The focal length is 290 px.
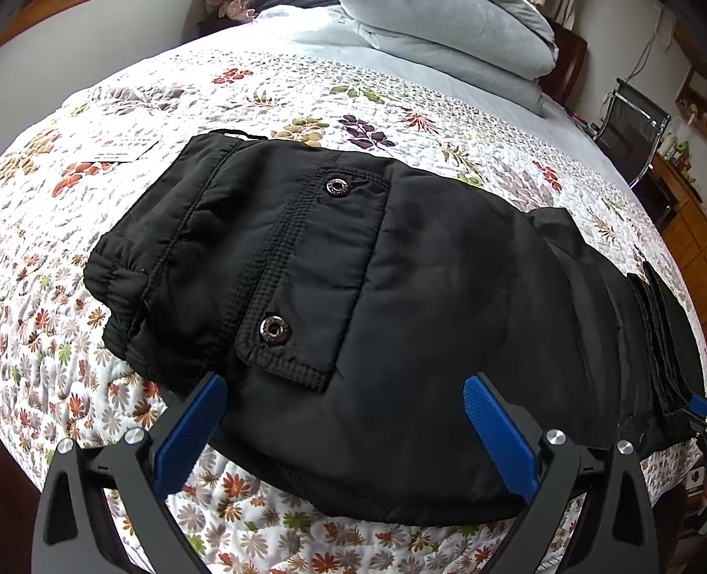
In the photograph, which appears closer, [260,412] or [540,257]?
[260,412]

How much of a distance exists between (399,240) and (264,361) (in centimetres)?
8.7

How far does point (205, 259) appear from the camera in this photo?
0.387ft

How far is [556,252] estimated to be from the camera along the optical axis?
0.624ft

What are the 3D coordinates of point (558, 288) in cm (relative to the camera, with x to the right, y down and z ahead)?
(14.2, -0.1, 16.5)

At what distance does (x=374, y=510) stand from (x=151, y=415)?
0.372 feet

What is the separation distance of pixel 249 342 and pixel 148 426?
0.074 metres

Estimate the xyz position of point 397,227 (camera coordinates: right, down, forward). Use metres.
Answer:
(0.023, -0.031, 0.149)

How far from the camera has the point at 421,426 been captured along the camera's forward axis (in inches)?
4.13

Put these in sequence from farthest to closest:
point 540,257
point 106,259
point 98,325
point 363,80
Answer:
point 363,80 → point 540,257 → point 98,325 → point 106,259

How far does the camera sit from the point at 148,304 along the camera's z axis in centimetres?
9.6

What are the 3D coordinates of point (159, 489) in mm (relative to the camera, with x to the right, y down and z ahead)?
(-49, 51, 48)

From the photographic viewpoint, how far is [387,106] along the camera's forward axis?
406 mm

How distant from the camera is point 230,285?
117 millimetres

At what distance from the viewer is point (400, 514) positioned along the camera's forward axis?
0.095 metres

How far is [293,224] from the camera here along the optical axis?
5.40 inches

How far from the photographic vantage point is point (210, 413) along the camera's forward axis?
0.086m

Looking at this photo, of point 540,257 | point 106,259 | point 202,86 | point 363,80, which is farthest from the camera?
point 363,80

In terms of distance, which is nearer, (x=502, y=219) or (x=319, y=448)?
(x=319, y=448)

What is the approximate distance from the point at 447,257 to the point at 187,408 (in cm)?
13.7

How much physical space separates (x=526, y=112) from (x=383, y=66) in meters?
0.516

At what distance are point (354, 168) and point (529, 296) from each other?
0.131m

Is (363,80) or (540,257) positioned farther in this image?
(363,80)
